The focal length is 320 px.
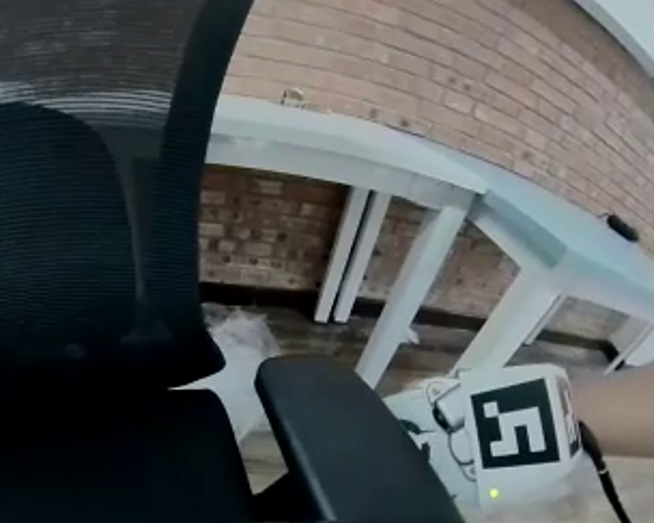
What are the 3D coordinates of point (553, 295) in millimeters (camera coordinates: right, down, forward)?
(343, 33, 453)

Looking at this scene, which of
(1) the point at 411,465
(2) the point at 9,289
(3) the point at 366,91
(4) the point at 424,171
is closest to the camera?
(1) the point at 411,465

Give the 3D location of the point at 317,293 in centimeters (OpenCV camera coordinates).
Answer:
(-3.7, 12.9, 132.2)

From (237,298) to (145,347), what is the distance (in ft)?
3.192

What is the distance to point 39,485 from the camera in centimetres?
20.6

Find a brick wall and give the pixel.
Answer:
[444, 35]

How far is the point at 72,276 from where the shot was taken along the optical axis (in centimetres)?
24.2

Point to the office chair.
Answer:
[18,100]

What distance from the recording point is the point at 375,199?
1.099m

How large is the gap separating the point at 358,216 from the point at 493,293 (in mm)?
828

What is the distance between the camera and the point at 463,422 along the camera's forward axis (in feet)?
0.618

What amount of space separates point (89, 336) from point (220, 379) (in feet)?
2.108

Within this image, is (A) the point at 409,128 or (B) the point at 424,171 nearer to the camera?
(B) the point at 424,171

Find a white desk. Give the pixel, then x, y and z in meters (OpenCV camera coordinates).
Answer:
(450, 166), at (0.216, -0.173, 0.586)

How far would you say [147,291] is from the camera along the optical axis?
0.279 metres

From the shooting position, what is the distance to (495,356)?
0.519 metres

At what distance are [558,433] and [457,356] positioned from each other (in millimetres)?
1348

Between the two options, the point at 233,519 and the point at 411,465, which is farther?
the point at 233,519

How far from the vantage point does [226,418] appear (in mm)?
357

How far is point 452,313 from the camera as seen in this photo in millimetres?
1505
